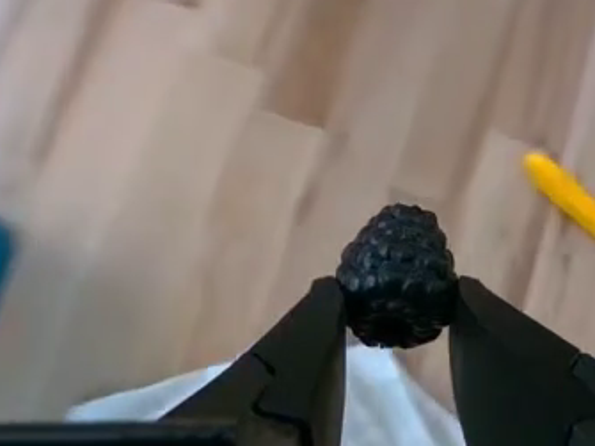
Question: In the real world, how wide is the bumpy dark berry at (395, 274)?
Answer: 2.1 cm.

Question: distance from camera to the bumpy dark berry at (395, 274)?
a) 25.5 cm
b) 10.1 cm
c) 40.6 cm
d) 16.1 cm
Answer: b

